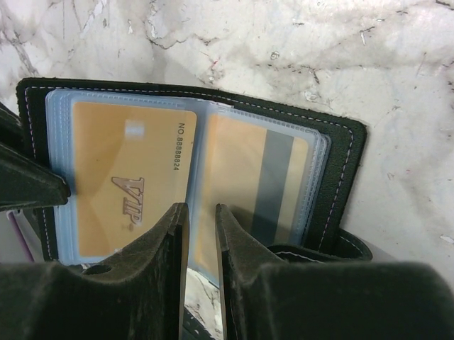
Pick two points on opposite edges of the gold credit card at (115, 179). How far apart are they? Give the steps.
Physical size: about 5.4 cm
Edges: (74, 179), (187, 179)
Apparent size = 187 - 74 = 113 px
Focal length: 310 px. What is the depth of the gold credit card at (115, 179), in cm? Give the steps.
Depth = focal length * physical size / apparent size = 310 * 5.4 / 113 = 14.8 cm
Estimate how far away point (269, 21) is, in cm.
12.4
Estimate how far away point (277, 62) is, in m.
0.125
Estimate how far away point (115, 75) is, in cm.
20.7
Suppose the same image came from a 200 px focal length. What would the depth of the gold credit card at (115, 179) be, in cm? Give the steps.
Depth = focal length * physical size / apparent size = 200 * 5.4 / 113 = 9.6 cm
